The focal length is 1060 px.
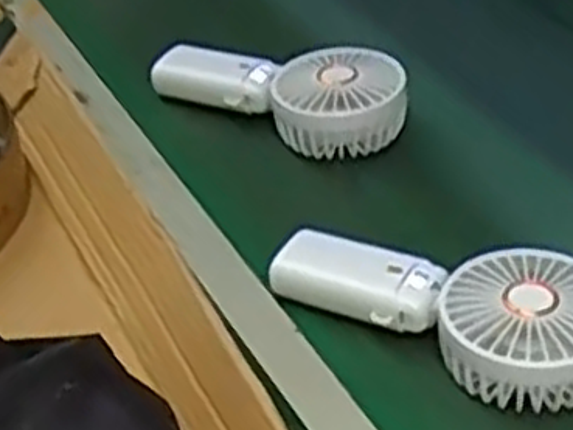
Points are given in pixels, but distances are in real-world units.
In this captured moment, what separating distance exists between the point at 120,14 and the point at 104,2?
1.08 inches

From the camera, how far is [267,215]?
70.6 centimetres

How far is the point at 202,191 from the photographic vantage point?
729mm

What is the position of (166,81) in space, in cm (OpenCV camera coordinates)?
(-8.4, -9.4, 74.5)

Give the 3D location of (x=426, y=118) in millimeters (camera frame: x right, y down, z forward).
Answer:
(92, -63, 709)

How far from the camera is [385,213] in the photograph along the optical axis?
692 millimetres

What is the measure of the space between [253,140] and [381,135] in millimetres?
97

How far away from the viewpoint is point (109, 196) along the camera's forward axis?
2.024 ft

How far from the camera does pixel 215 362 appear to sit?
0.502 meters

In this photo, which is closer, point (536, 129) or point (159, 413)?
point (159, 413)

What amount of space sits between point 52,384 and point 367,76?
0.335 meters

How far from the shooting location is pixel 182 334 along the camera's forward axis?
1.731 ft

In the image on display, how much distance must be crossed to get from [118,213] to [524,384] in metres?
0.244

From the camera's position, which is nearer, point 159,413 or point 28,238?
point 159,413

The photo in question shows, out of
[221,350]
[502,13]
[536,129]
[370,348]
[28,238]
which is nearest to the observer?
[221,350]

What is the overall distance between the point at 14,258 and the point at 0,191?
0.040 metres

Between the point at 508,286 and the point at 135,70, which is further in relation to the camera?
the point at 135,70

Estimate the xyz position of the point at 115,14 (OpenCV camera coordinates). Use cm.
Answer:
(-14.3, -16.8, 88.6)

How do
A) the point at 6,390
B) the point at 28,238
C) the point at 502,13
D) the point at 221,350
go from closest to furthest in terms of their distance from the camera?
the point at 6,390 < the point at 221,350 < the point at 28,238 < the point at 502,13

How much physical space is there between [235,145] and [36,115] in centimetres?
14.2

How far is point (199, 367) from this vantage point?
51.0 centimetres

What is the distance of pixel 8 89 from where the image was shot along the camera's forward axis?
69.7cm

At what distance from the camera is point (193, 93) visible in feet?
2.414
